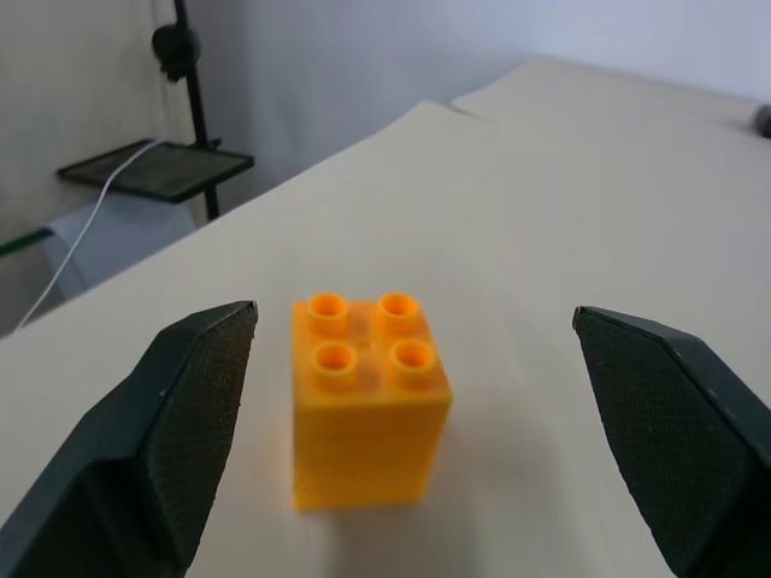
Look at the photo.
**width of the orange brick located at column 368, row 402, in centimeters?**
3.3

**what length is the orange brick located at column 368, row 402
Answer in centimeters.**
5.2

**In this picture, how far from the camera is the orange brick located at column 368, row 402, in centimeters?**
9.8

